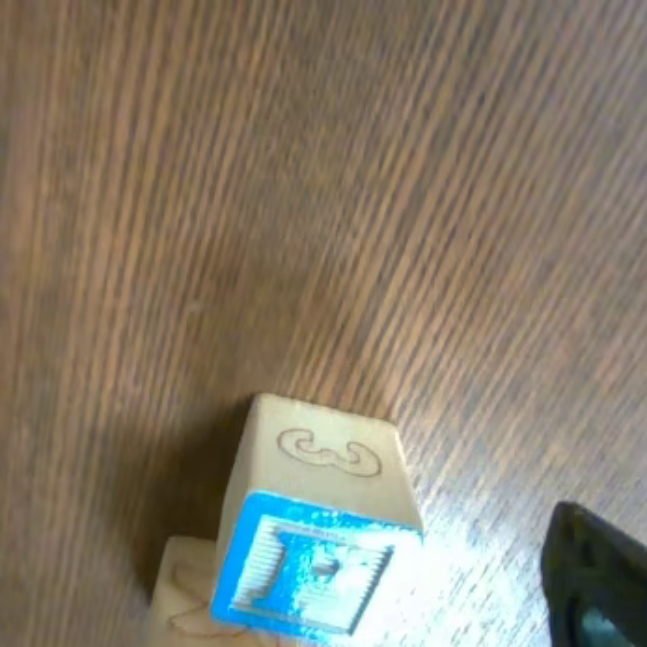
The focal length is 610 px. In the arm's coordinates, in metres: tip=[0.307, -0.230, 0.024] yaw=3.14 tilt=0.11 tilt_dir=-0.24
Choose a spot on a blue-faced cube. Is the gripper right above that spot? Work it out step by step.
Blue-faced cube: pixel (316, 543)
Spot straight below the gripper: (243, 541)
Error right in the image ≈ 0.012 m
Error up in the image ≈ 0.000 m
Image right, in the arm's axes = (cos(yaw), sin(yaw)) = (cos(3.14), sin(3.14)) = (-1.000, 0.002)
Image up, in the arm's axes = (-sin(yaw), cos(yaw)) = (-0.002, -1.000)
Move = error right · image right + error up · image up = 0.012 · (-1.000, 0.002) + 0.000 · (-0.002, -1.000) = (-0.012, 0.000) m
New position = tip + move = (0.307, -0.230) + (-0.012, 0.000) = (0.295, -0.230) m
Length of the move = √((-0.012)² + 0.000²) = 0.012 m
Lined up (within 0.02 m)? 0.012 < 0.02, so yes
